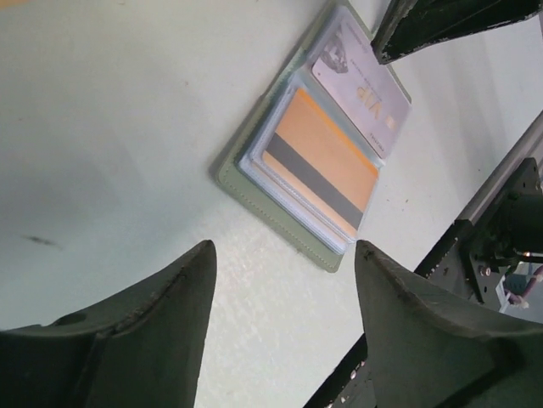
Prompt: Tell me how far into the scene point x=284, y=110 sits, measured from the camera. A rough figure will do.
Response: Approximately 0.21 meters.

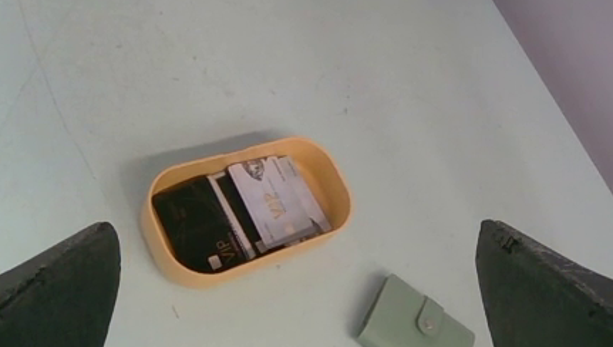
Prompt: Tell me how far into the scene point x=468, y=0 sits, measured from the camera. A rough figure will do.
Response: Approximately 0.91 meters.

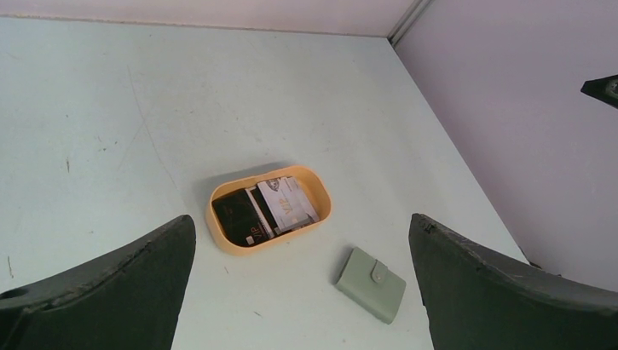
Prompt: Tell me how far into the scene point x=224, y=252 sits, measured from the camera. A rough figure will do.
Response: Approximately 0.51 meters.

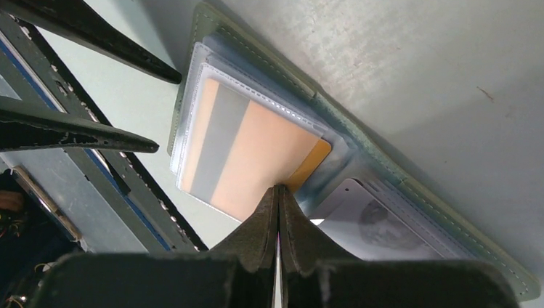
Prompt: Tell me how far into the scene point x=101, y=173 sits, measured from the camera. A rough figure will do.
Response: Approximately 0.30 meters.

